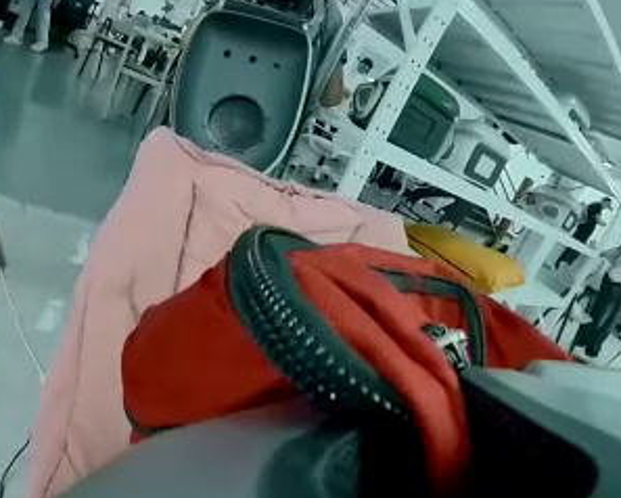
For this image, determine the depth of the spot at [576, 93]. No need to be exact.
Approximately 49 in.
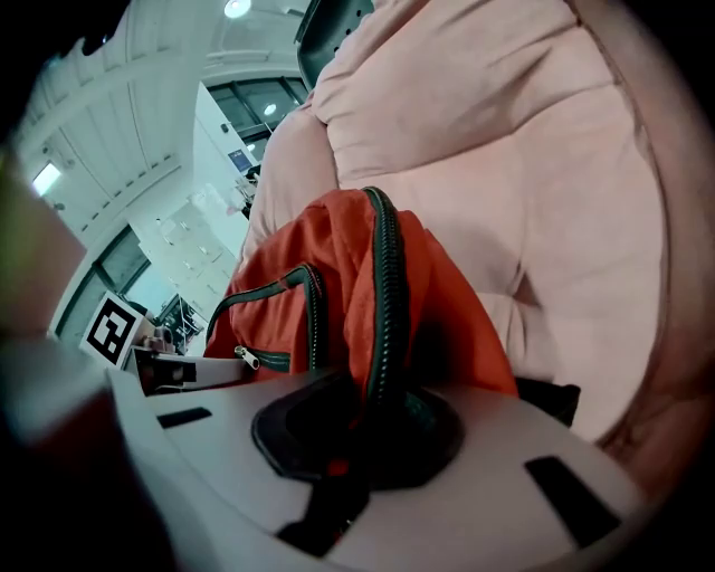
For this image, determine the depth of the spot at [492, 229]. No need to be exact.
Approximately 5 in.
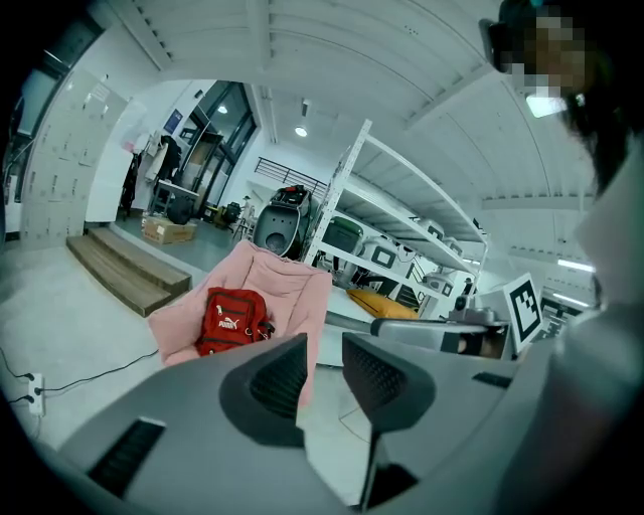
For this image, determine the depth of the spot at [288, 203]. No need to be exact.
Approximately 44 in.
